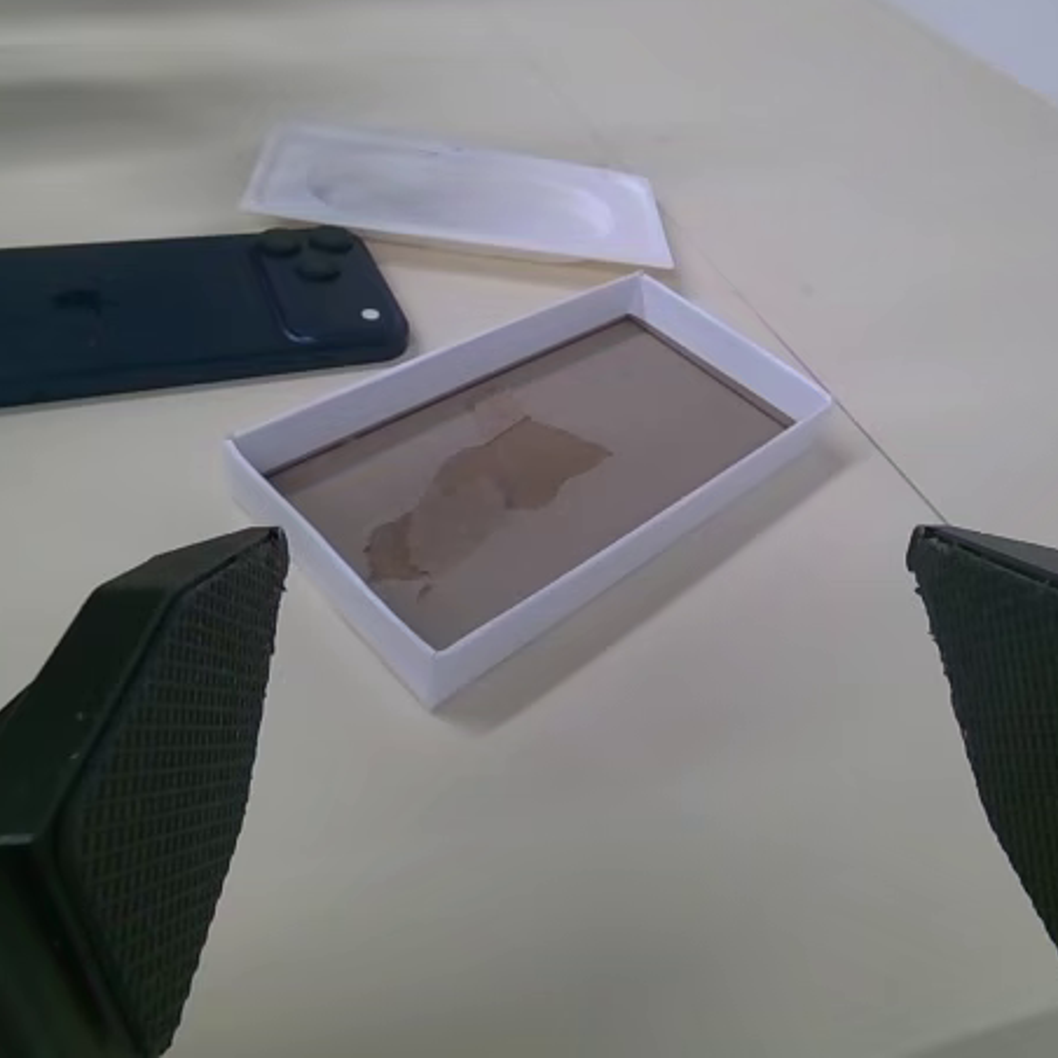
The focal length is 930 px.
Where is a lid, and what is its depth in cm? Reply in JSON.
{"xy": [394, 186], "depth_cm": 37.7}
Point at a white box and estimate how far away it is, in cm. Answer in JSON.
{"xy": [434, 672], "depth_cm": 20.4}
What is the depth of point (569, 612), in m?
0.229
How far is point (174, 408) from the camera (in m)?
0.270
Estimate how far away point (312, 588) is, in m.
0.227
